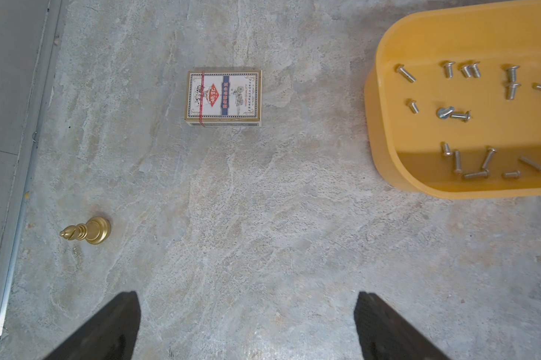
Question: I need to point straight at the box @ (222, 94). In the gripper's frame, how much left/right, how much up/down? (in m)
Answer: left by 0.030, then up by 0.022

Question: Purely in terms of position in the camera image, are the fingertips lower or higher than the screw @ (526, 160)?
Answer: lower

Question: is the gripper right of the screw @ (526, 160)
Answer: no

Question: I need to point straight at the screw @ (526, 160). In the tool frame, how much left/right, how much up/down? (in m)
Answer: right by 0.283, then down by 0.027

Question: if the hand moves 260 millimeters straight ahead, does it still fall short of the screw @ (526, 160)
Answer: no

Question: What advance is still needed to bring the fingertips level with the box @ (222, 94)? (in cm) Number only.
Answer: 22.2

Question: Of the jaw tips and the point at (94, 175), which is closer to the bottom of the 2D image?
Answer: the jaw tips

